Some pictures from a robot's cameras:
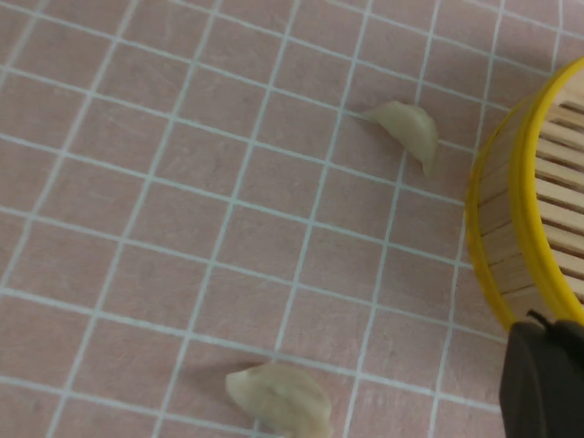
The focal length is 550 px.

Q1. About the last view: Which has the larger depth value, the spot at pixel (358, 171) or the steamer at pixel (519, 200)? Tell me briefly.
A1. the spot at pixel (358, 171)

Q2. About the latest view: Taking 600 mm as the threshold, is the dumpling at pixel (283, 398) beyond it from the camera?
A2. no

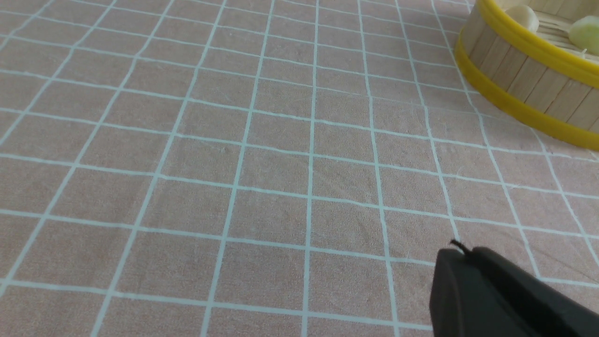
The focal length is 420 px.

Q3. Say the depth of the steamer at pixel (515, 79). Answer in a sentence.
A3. I'd say 370 mm.

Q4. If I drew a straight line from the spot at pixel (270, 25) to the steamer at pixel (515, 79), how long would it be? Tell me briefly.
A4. About 242 mm.

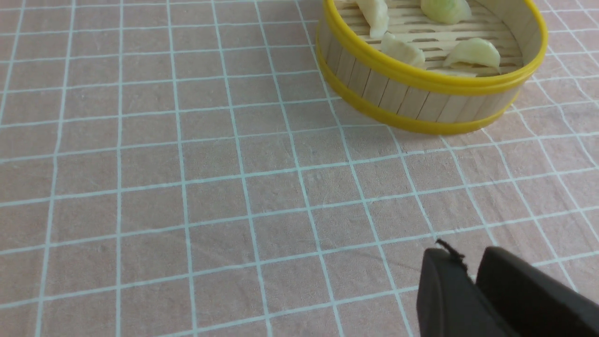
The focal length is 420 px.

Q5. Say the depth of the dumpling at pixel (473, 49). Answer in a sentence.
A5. It's 430 mm away.

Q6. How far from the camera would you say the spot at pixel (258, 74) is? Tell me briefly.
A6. 439 mm.

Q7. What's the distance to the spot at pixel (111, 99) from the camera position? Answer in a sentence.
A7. The depth is 393 mm.

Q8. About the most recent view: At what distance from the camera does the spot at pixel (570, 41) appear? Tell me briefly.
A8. Roughly 557 mm from the viewpoint.

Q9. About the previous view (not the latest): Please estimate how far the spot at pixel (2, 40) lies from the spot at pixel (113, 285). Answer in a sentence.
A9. My estimate is 252 mm.

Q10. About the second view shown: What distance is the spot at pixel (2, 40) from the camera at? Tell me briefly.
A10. 340 mm from the camera.

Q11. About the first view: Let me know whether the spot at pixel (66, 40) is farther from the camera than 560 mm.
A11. no

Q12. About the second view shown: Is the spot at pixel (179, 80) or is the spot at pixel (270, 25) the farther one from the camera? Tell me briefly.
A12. The spot at pixel (270, 25).

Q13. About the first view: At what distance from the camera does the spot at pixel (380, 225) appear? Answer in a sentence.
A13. Its depth is about 355 mm.

